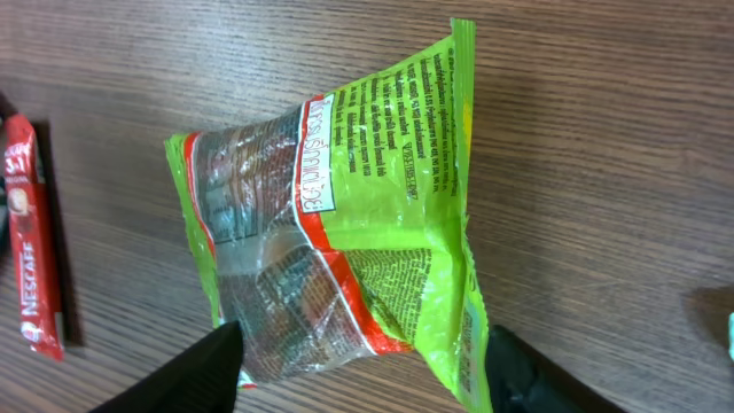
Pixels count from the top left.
Prompt: depth from camera for the long red stick pack
Response: 23.1 centimetres

Prompt: Looking at this frame, should the TCP go left to align with the long red stick pack? Reply YES or NO.
Response: YES

